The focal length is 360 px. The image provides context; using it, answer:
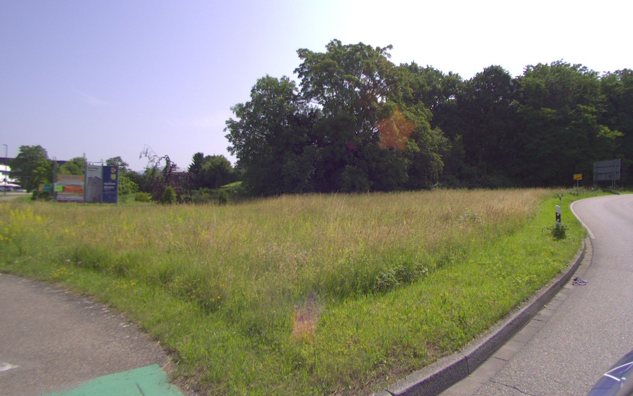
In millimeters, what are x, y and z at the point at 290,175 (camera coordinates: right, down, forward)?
(-2909, -2494, 40856)

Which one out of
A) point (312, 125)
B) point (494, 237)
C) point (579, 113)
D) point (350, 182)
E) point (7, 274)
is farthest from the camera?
point (579, 113)

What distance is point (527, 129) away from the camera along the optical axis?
62.8 m

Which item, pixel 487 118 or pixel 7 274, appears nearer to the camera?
pixel 7 274

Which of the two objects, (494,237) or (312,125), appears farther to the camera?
(312,125)

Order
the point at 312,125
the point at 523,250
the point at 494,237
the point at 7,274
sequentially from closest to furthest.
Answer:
the point at 7,274
the point at 523,250
the point at 494,237
the point at 312,125

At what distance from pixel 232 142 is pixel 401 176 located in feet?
70.6

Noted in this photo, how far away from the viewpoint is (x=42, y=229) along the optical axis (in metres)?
9.63

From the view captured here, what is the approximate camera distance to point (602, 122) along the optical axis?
6550cm

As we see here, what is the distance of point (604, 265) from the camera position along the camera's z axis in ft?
25.5

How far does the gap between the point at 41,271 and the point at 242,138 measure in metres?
41.8

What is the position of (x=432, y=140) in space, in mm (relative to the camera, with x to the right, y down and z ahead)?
(17355, -8278, 53565)

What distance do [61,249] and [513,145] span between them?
6684cm

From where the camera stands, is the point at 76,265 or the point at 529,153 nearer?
the point at 76,265

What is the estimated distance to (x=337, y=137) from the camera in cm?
4152

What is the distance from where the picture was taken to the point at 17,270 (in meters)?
6.73

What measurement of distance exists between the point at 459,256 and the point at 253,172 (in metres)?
41.3

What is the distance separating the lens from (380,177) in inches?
1676

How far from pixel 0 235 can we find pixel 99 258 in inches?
171

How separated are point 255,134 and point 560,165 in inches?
1954

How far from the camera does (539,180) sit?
58.8 metres

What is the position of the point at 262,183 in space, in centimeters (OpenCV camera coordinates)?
(-669, -170, 4526)

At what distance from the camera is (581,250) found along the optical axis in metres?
8.84
